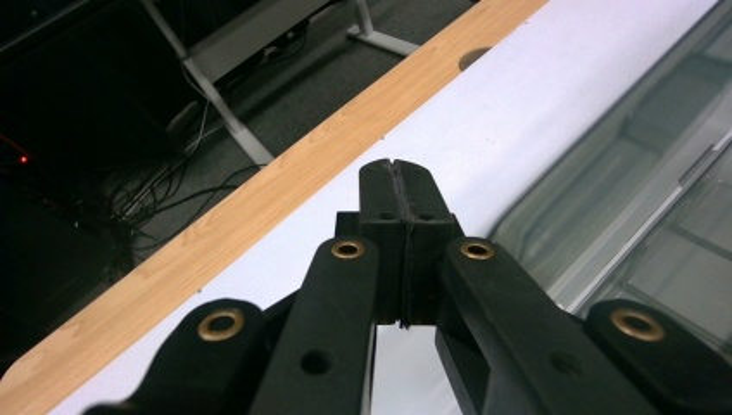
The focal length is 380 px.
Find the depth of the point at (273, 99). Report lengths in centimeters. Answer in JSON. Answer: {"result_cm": 169.8}
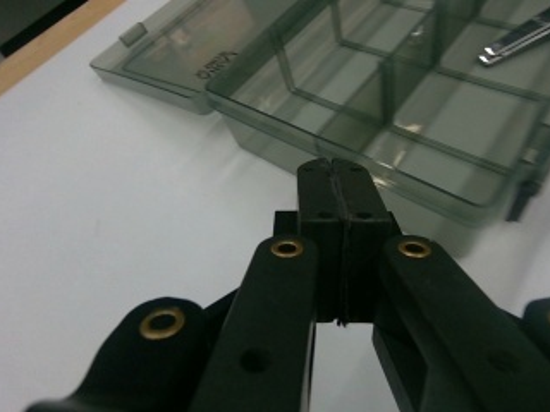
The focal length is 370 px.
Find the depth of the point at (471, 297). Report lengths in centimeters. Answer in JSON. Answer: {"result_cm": 6.1}
